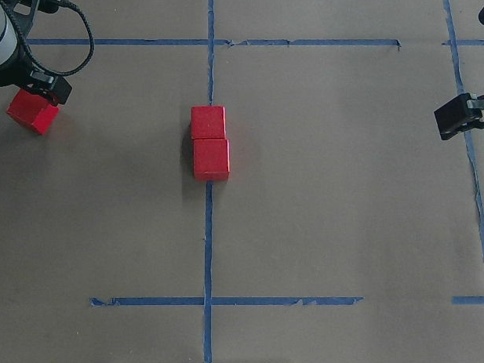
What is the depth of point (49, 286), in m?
0.760
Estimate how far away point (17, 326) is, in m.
0.740
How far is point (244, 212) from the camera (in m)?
0.800
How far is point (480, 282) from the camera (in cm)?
76.6
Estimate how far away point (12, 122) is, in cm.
84.7
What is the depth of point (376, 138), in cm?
84.3
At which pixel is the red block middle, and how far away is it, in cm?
(207, 121), 79.4 cm
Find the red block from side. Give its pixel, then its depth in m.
(211, 156), 0.779 m
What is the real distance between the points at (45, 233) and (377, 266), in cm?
47.5
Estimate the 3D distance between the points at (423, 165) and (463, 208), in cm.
8.1
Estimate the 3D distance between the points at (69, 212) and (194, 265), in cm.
19.8
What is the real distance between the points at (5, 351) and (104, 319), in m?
0.136
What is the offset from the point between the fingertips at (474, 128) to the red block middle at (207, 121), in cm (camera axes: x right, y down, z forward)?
-34.0, -0.6, 10.3
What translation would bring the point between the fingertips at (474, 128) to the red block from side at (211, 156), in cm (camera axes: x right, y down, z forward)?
-33.4, 4.3, 8.8
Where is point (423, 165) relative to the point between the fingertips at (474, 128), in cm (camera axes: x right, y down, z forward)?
-1.5, 6.2, 13.4
